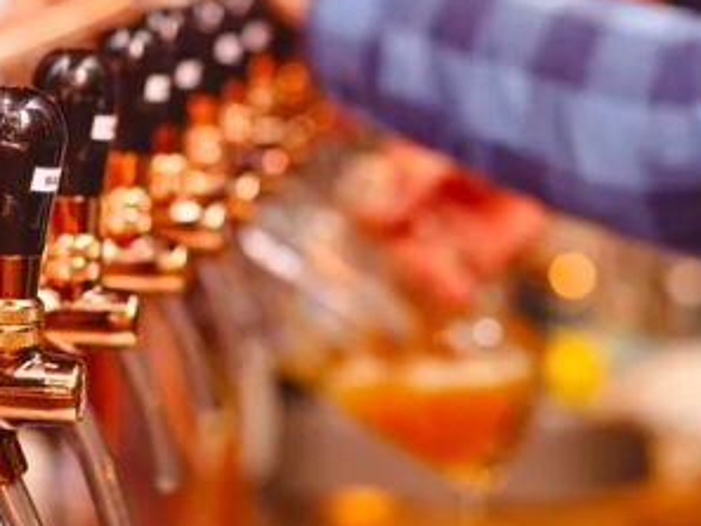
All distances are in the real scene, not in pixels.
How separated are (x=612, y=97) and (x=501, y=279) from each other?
1.15 meters

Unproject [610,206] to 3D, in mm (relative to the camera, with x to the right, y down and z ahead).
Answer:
(183, -40, 1536)

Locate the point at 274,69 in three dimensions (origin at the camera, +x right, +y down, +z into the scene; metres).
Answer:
(-0.06, -0.15, 1.72)

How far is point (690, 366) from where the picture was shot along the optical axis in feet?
11.1

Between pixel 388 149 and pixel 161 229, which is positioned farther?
pixel 388 149

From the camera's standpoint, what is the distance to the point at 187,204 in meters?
1.24

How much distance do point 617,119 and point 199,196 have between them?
378mm

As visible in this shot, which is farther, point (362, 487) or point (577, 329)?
point (577, 329)

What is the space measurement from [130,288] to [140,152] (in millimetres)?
79

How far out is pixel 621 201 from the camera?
1.53 metres

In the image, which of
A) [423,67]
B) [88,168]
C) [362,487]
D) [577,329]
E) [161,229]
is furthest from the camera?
[577,329]

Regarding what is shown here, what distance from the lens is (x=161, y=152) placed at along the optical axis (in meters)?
1.24

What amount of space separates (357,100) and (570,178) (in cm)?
18

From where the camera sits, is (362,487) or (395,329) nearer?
(395,329)

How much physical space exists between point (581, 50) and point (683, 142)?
0.34 feet

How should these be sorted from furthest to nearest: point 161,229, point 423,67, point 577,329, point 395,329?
point 577,329 > point 395,329 > point 423,67 > point 161,229

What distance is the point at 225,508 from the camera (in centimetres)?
250

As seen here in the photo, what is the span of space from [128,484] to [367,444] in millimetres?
413

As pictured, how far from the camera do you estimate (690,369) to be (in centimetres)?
337

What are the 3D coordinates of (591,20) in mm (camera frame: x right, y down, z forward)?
(171, -173, 1546)

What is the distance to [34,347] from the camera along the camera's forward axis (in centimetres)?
85

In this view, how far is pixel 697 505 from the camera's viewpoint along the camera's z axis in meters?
2.94

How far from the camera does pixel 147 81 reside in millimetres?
1174
